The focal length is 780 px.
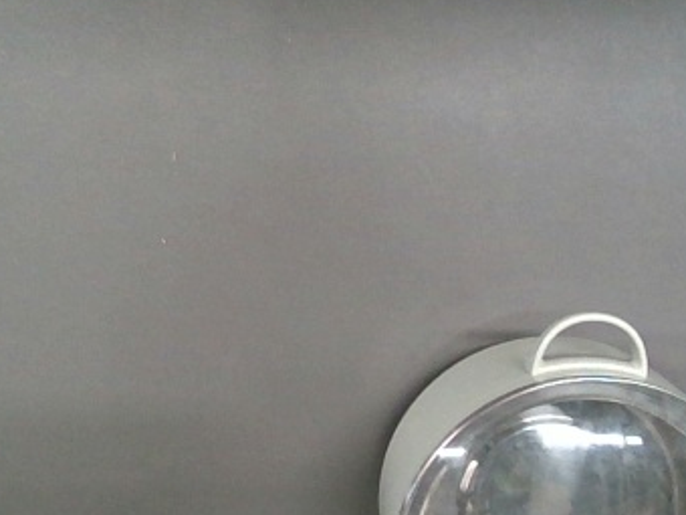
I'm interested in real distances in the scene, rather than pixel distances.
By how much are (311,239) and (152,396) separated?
6.76 inches

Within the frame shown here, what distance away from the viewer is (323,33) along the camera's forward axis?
57.1 cm

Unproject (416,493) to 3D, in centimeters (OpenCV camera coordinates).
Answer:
(4.5, 14.6, 47.1)

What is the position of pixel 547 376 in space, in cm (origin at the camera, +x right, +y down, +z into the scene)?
(12.4, 7.3, 47.1)

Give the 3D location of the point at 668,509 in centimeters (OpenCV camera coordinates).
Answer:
(23.6, 18.3, 55.1)

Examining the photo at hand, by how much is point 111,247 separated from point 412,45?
0.263 metres

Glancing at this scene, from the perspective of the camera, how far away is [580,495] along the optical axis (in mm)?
560

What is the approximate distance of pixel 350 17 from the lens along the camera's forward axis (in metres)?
0.570

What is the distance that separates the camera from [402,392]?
59.2 cm

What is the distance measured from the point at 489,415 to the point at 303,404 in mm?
171

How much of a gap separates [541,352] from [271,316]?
8.22 inches

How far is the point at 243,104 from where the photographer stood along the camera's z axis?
57.4 cm

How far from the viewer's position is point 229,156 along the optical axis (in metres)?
0.577

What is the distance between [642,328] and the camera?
1.933 ft

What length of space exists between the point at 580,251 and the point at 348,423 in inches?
8.53

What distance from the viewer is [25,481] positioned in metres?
0.595

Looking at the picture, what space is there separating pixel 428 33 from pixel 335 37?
2.59 inches

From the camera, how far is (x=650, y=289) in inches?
23.10
